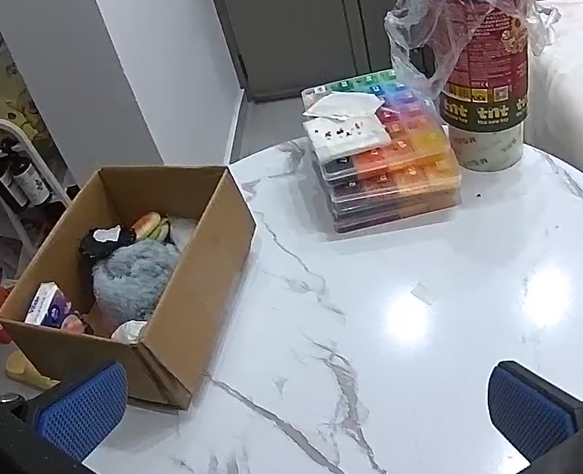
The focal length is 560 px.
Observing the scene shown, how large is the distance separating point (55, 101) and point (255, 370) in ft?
3.23

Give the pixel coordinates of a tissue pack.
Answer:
[48, 311]

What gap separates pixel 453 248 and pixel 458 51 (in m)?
0.18

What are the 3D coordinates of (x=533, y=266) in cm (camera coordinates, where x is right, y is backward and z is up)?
(21.8, -47.7, -2.7)

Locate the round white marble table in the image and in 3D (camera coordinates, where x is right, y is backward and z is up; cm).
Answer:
(441, 334), at (12.4, -45.0, -8.1)

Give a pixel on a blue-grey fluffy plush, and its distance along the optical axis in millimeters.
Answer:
(135, 277), 475 millimeters

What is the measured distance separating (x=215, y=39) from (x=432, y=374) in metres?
1.74

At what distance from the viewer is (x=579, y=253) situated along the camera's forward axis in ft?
1.55

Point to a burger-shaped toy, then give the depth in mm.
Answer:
(150,228), 549 mm

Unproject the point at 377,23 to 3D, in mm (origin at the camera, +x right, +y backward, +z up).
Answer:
(321, -1997, 800)

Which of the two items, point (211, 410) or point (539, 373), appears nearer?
point (539, 373)

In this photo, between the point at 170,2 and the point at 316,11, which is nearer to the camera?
the point at 170,2

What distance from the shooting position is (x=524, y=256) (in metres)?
0.49

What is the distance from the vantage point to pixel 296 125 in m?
2.05

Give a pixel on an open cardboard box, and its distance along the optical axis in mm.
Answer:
(207, 243), 470 mm

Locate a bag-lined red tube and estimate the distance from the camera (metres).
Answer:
(487, 62), 0.493 metres

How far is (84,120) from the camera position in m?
1.23

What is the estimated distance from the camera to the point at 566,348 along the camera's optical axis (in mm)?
407

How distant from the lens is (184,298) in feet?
1.43

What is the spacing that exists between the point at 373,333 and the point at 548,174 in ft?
0.89

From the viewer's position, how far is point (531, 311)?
443mm

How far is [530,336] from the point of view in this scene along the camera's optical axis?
427 mm

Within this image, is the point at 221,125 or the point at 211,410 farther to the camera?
the point at 221,125
